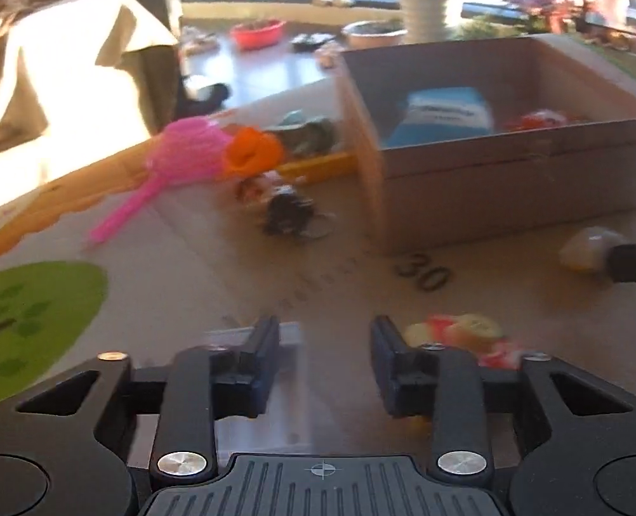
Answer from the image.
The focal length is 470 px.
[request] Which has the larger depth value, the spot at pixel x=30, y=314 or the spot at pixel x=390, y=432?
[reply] The spot at pixel x=30, y=314
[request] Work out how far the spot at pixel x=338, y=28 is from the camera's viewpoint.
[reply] 250.6 cm
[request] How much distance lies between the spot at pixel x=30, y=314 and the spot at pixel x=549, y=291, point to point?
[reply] 31.6 cm
